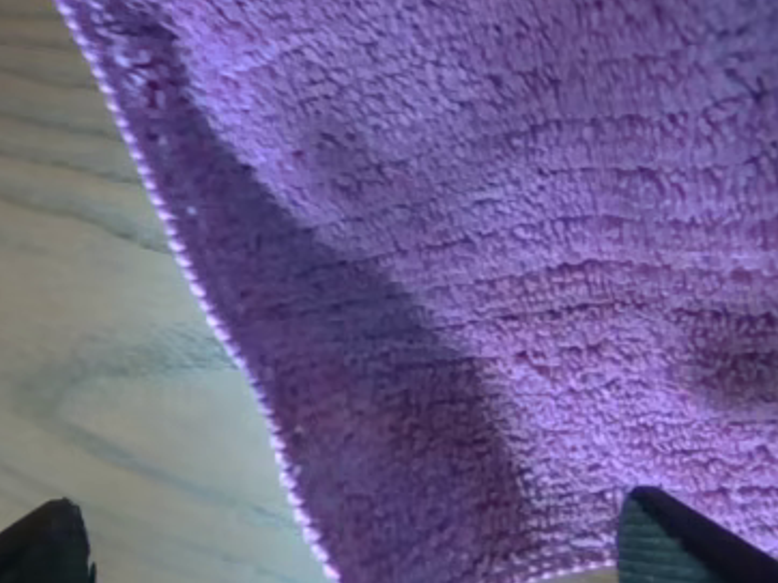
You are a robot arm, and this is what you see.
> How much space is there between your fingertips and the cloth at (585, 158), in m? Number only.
0.064
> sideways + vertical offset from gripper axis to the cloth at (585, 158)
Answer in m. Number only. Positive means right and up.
(0.035, 0.047)
